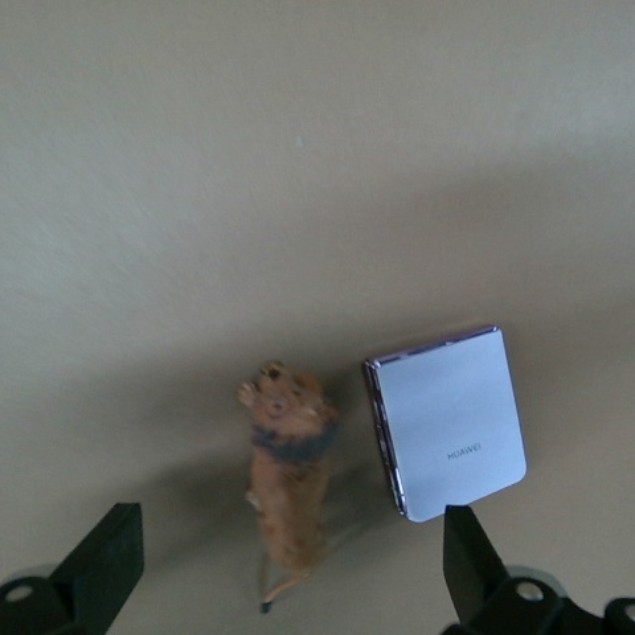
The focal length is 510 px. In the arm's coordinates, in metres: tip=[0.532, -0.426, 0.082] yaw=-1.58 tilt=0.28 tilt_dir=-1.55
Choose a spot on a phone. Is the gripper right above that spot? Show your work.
Phone: pixel (442, 396)
Spot straight below the gripper: (270, 466)
Error right in the image ≈ 0.093 m
Error up in the image ≈ 0.017 m
Image right, in the arm's axes = (cos(yaw), sin(yaw)) = (cos(-1.58), sin(-1.58)) = (-0.009, -1.000)
Image up, in the arm's axes = (-sin(yaw), cos(yaw)) = (1.000, -0.009)
Move = error right * image right + error up * image up = 0.093 * (-0.009, -1.000) + 0.017 * (1.000, -0.009) = (0.016, -0.093) m
Goal = tip + move = (0.532, -0.426) + (0.016, -0.093) = (0.548, -0.519) m
Distance to move = sqrt(0.016^2 + (-0.093)^2) = 0.094 m
Lined up (within 0.02 m)? 0.094 >= 0.02, so no
